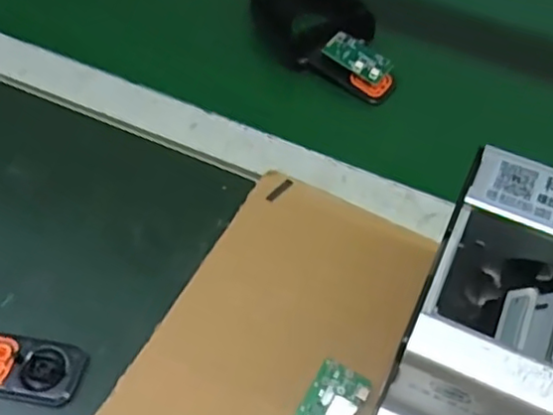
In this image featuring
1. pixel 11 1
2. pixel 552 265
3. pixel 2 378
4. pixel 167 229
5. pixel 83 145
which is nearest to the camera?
pixel 552 265

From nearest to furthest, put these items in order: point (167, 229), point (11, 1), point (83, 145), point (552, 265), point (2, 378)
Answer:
point (552, 265)
point (2, 378)
point (167, 229)
point (83, 145)
point (11, 1)

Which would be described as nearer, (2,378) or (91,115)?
(2,378)

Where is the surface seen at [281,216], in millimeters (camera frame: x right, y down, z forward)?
(4, 7, 472)

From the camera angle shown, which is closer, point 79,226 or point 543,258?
point 543,258

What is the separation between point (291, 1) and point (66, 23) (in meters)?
0.275

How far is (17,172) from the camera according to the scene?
0.520m

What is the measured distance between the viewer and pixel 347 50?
21.75 inches

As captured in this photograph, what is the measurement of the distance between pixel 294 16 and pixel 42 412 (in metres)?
0.379

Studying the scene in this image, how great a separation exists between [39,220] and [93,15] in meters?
0.321

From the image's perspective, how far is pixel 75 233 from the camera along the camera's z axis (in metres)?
0.482

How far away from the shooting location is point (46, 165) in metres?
0.525

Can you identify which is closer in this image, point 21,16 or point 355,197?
point 355,197

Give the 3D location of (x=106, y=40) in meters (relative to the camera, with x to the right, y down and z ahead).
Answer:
(-0.189, -0.187, 0.741)

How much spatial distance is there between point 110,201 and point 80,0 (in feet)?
1.041

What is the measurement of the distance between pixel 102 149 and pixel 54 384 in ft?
0.639

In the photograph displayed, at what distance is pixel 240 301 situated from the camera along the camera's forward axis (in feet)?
1.424

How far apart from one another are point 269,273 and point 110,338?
0.362 feet

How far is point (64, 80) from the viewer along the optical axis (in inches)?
21.96

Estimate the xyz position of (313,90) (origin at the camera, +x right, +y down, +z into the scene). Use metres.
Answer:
(0.047, -0.150, 0.841)

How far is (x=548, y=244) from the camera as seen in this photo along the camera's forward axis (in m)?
0.320

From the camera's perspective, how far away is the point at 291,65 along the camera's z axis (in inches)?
22.58

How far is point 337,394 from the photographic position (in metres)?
0.393
